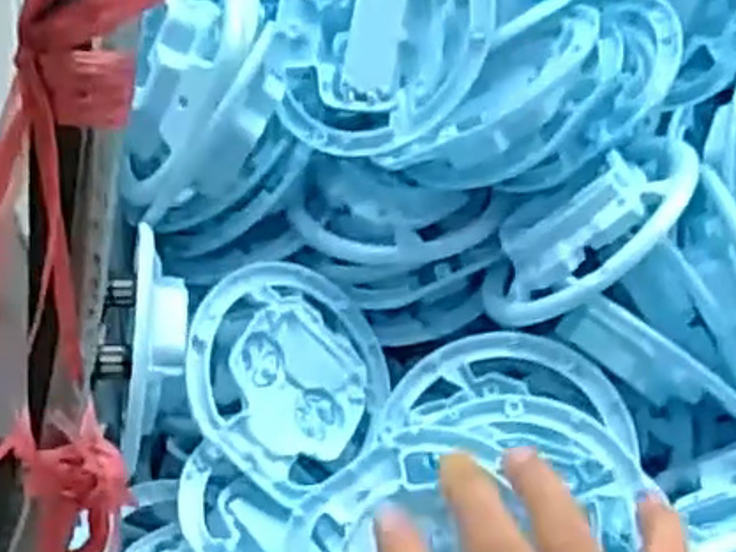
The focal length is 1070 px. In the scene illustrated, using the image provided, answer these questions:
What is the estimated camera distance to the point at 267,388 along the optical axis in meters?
0.448

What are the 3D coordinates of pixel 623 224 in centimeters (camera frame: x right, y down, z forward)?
(10.0, -1.8, 43.3)

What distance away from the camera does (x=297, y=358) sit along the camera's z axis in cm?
45.9

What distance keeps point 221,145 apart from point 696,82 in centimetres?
22.7

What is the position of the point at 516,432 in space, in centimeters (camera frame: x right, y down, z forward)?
(5.8, 6.4, 42.4)

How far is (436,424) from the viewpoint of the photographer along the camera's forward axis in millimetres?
411

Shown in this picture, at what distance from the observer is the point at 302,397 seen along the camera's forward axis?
45.8cm

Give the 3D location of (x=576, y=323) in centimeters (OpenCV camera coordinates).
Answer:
(8.7, 2.2, 45.8)

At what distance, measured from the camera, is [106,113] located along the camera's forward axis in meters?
0.201

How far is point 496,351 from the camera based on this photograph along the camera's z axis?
17.59 inches

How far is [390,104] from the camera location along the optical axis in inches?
18.02

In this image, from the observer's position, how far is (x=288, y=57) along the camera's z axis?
1.599ft

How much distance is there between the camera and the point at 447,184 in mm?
465
